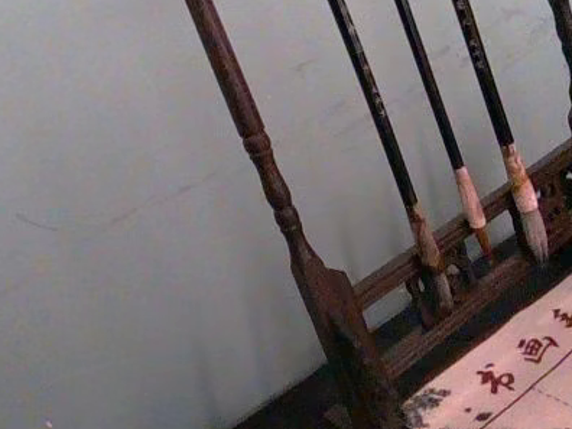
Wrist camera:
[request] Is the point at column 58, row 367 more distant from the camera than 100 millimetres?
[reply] yes
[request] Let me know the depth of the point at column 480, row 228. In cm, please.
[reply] It's roughly 30.8 centimetres from the lens.
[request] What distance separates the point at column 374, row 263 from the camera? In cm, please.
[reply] 45.2 centimetres.
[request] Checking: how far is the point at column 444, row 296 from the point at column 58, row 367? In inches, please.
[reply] They're about 9.8 inches apart.
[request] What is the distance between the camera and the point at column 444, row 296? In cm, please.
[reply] That's 29.1 centimetres.
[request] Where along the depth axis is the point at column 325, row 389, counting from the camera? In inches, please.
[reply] 13.4 inches from the camera.
